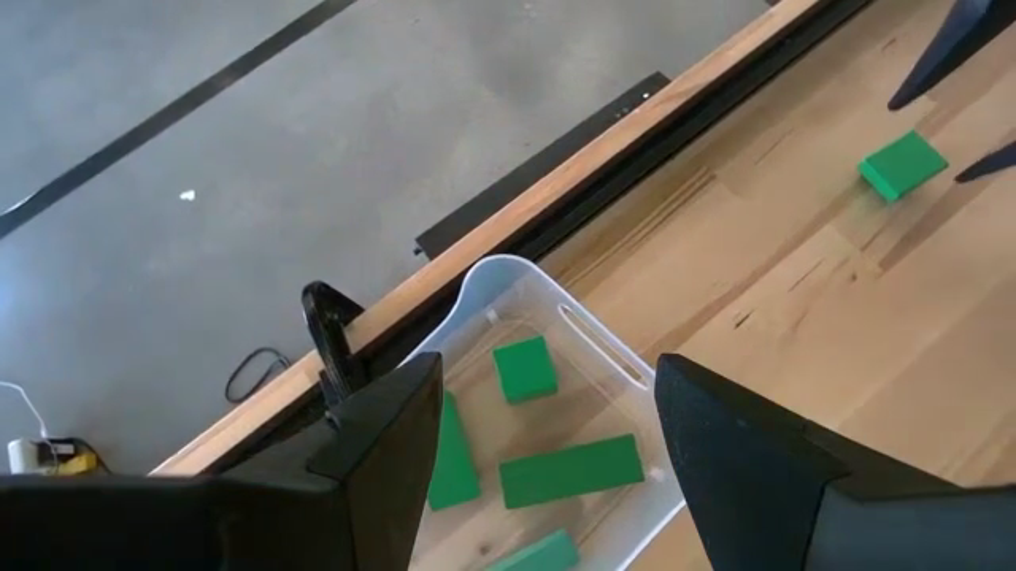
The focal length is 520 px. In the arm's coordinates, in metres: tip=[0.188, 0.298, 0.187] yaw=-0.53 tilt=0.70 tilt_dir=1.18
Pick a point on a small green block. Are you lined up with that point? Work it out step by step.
Small green block: at (524, 364)
Where the gripper would land, going straight down: (572, 441)
Offset right in the image ≈ -0.024 m
Offset up in the image ≈ 0.039 m
Image right, in the arm's axes = (cos(yaw), sin(yaw)) = (cos(-0.53), sin(-0.53)) = (0.863, -0.506)
Image up, in the arm's axes = (-sin(yaw), cos(yaw)) = (0.506, 0.863)
Move = offset right * image right + offset up * image up = -0.024 * (0.863, -0.506) + 0.039 * (0.506, 0.863) = (-0.001, 0.046) m
Goal = tip + move = (0.188, 0.298) + (-0.001, 0.046) = (0.187, 0.344) m
Distance to move = sqrt((-0.001)^2 + 0.046^2) = 0.046 m
Lined up (within 0.02 m)? 0.046 >= 0.02, so no
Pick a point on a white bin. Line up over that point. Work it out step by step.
White bin: at (513, 306)
Where the gripper would land, going straight down: (572, 441)
Offset right in the image ≈ -0.033 m
Offset up in the image ≈ 0.082 m
Image right, in the arm's axes = (cos(yaw), sin(yaw)) = (cos(-0.53), sin(-0.53)) = (0.863, -0.506)
Image up, in the arm's axes = (-sin(yaw), cos(yaw)) = (0.506, 0.863)
Move = offset right * image right + offset up * image up = -0.033 * (0.863, -0.506) + 0.082 * (0.506, 0.863) = (0.013, 0.087) m
Goal = tip + move = (0.188, 0.298) + (0.013, 0.087) = (0.201, 0.385) m
Distance to move = sqrt(0.013^2 + 0.087^2) = 0.088 m
Already lined up (within 0.02 m)? 0.088 >= 0.02, so no
